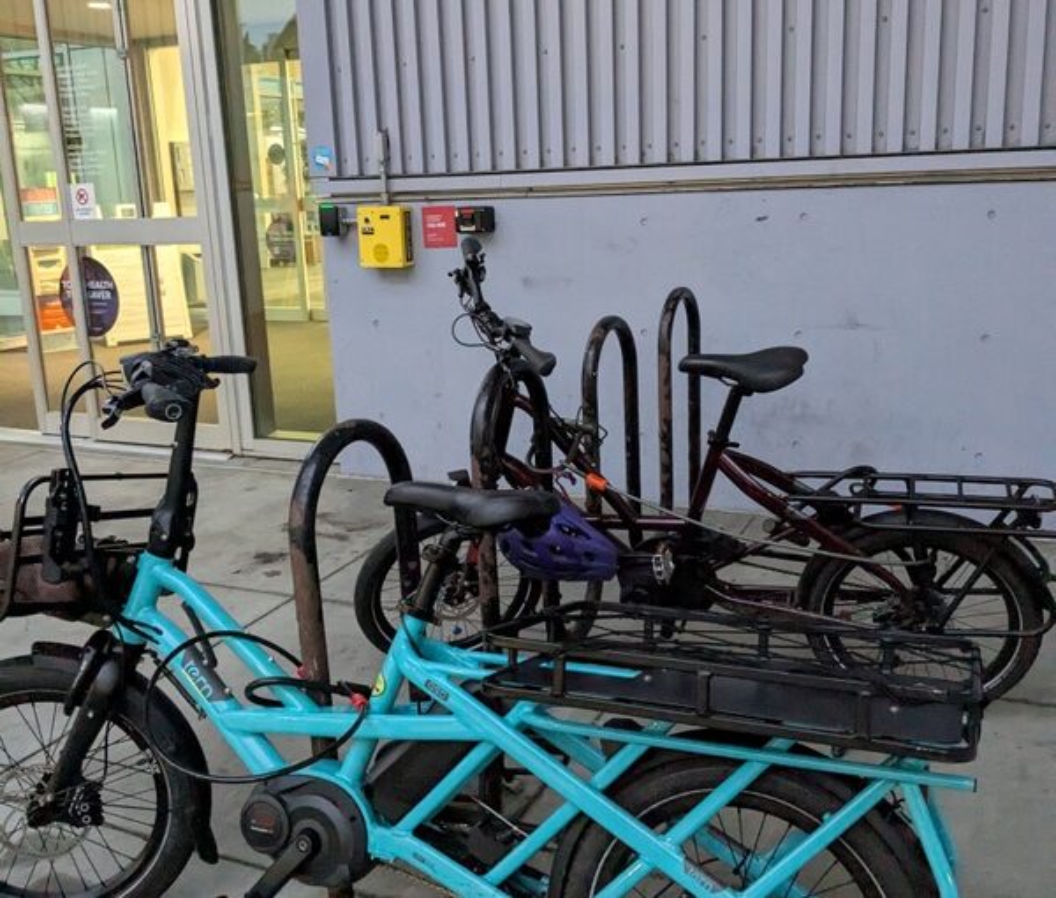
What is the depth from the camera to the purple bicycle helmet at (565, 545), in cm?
316.4
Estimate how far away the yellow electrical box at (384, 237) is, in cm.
532.0
